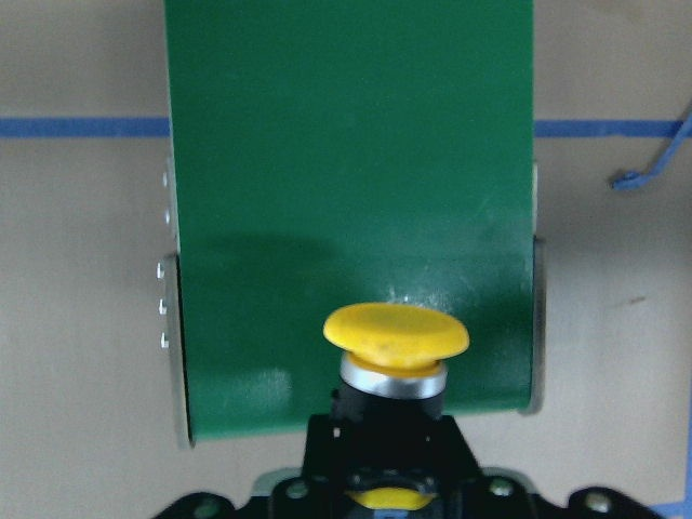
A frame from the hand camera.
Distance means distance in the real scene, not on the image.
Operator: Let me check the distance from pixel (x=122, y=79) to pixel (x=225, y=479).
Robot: Approximately 22.3 centimetres.
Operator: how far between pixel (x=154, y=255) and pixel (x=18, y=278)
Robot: The distance is about 6.9 centimetres.
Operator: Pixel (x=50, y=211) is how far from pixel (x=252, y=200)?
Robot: Somewhere around 12.9 centimetres.
